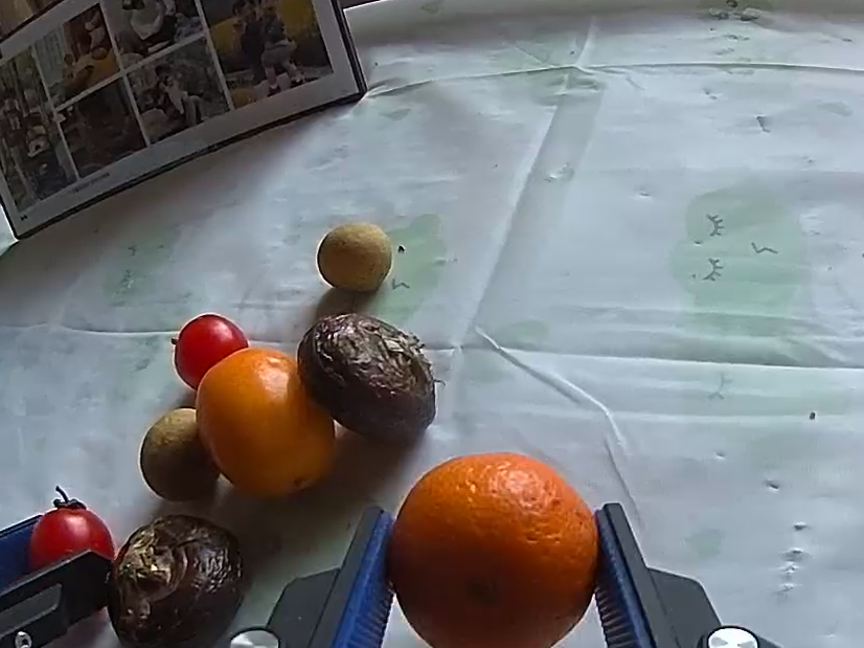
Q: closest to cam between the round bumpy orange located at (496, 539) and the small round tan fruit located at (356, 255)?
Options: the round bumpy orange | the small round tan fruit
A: the round bumpy orange
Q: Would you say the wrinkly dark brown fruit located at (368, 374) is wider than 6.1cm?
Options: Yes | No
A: No
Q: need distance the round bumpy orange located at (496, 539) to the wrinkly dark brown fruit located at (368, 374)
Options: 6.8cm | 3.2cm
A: 6.8cm
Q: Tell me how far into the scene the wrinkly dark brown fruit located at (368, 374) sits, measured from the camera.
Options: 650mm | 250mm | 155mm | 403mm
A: 155mm
